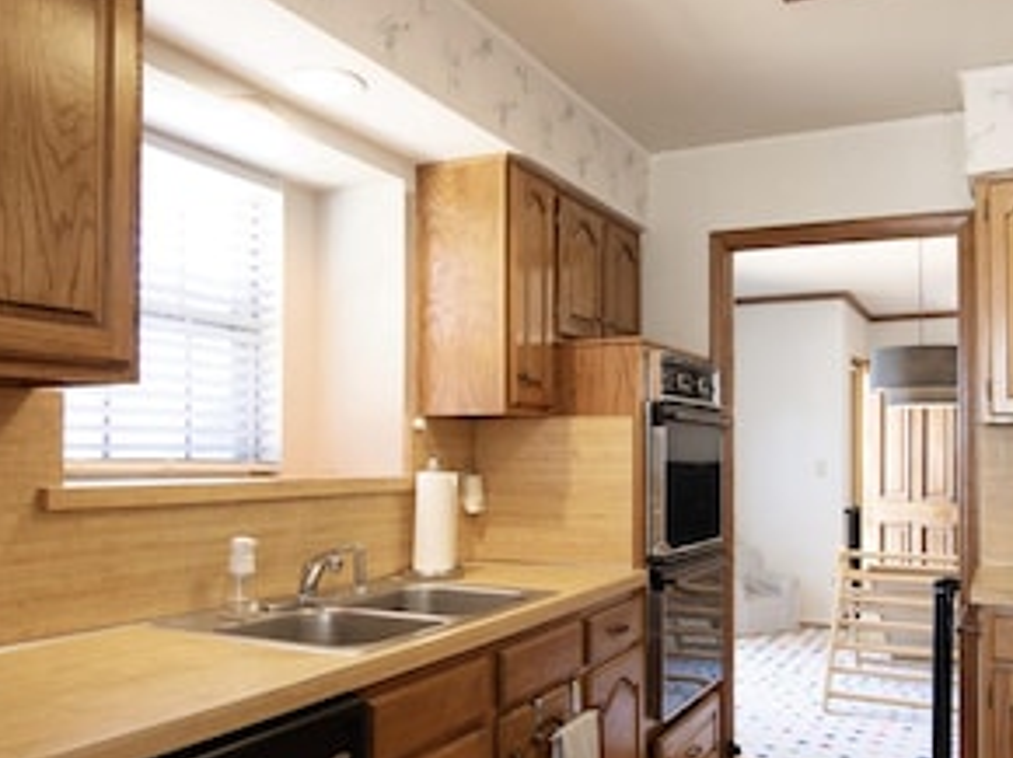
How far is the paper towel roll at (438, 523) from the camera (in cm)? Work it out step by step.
Edge pixels: (438, 468), (434, 578)
Real size ≈ 31.9 cm
Apparent size = √((438 − 434)² + (578 − 468)²) = 110 px
Focal length ≈ 910 px
Depth = focal length × real size ÷ apparent size = 910 × 31.9 ÷ 110 = 263.9 cm
